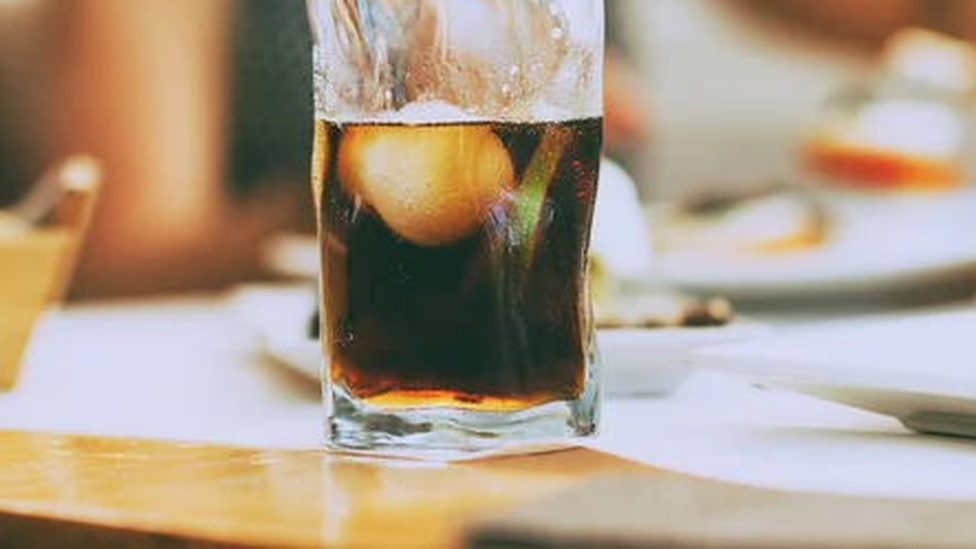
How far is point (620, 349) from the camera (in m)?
0.79
